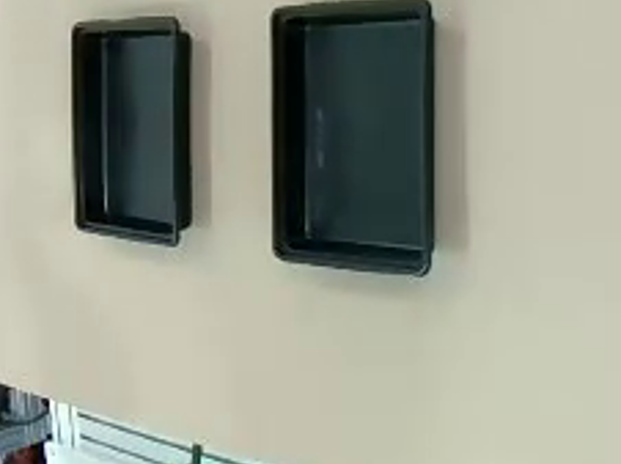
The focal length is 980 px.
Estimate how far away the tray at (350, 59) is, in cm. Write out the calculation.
Physical span ≈ 18.8 cm
Opposite edges: (353, 4), (353, 267)
Span in the image = 267 − 4 = 263 px
Distance = focal length × physical span ÷ span in the image = 980 × 18.8 ÷ 263 = 70.1 cm
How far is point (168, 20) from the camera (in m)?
0.773
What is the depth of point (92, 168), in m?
0.864
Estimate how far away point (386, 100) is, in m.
0.704
